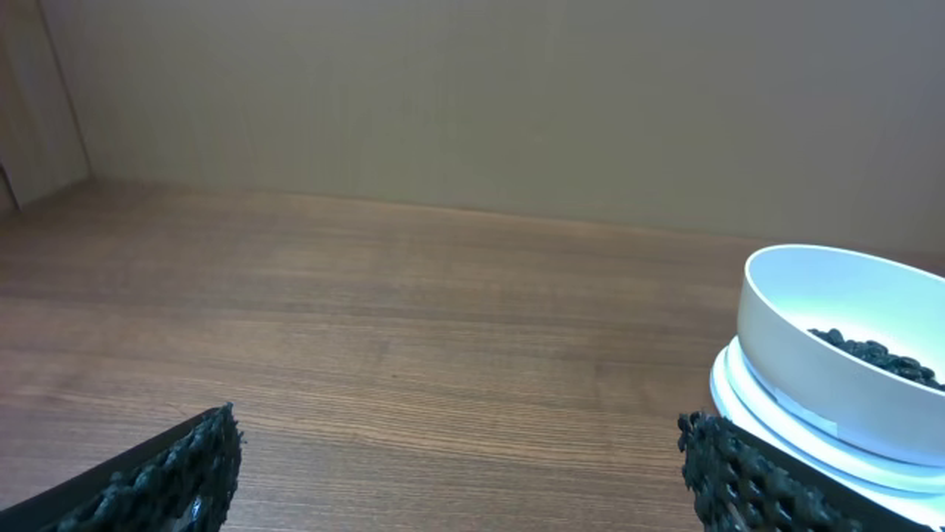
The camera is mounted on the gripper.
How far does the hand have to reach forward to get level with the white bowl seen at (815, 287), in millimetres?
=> 247 mm
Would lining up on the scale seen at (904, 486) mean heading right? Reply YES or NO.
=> YES
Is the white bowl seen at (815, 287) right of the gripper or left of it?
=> Right
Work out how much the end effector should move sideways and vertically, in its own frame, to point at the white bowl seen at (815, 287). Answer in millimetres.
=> Right 259 mm, then down 100 mm
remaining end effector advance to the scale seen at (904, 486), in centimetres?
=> 11.1 cm
